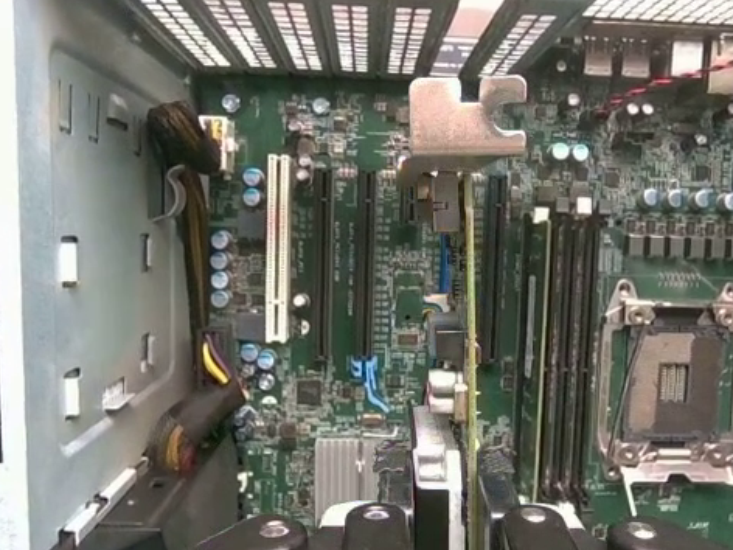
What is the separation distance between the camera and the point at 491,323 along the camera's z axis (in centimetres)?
29.4

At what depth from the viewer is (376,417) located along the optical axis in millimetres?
298

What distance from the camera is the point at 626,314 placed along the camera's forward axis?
0.291 m

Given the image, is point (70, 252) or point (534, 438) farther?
point (534, 438)

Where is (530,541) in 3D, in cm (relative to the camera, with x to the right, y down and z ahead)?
(2.7, 4.4, 9.8)

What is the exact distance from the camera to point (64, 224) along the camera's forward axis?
6.89 inches

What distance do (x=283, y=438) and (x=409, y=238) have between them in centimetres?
11.5

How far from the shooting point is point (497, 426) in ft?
0.986

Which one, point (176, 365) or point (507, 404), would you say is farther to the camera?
point (507, 404)

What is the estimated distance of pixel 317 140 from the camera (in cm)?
29.2

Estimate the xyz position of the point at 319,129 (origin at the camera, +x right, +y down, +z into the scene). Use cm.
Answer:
(-2.2, -6.9, 29.2)

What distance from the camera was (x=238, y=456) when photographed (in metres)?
0.301

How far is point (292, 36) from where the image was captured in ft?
0.754

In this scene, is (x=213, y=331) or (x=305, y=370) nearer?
(x=213, y=331)

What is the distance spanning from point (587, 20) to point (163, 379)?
0.233m

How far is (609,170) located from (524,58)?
0.081 m

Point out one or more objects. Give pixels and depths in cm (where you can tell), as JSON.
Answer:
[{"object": "silver bracket", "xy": [458, 123]}, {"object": "motherboard", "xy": [657, 215], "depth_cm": 29.3}, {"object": "gpu", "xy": [468, 370]}]

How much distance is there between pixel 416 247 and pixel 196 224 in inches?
4.01
